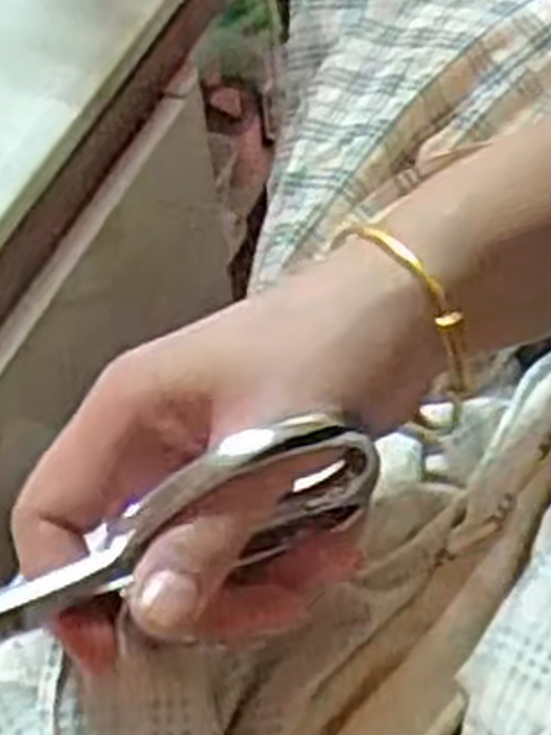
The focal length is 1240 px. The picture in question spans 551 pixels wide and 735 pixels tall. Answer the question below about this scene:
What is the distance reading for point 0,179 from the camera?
0.722 metres

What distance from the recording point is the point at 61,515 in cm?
35.2

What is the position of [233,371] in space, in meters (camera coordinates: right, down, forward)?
(-0.011, 0.001, 0.337)

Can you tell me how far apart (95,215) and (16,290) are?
79 mm

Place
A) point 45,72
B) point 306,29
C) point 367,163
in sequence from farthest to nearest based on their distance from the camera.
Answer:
point 45,72 → point 306,29 → point 367,163

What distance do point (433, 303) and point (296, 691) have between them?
12.7 cm

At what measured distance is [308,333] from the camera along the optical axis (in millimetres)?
339

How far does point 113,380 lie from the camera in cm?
35.2

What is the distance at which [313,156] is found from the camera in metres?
0.575

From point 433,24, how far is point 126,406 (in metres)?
0.312

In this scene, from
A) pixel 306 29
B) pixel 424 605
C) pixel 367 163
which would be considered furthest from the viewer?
pixel 306 29

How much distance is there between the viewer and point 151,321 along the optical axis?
1.262 metres

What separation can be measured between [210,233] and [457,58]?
0.700 m

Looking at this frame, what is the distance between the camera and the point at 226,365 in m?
0.338

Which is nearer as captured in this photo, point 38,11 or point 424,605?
point 424,605

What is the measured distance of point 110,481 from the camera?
0.353 m

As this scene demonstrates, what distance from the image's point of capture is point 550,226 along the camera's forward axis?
0.368 m

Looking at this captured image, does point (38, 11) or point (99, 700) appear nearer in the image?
point (99, 700)

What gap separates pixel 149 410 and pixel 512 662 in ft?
0.402

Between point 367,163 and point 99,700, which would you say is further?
point 367,163

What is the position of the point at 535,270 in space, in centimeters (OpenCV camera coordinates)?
(8.0, -3.0, 37.5)

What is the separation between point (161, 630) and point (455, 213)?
0.481 feet

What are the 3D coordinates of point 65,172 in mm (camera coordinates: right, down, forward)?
(-120, -113, 728)
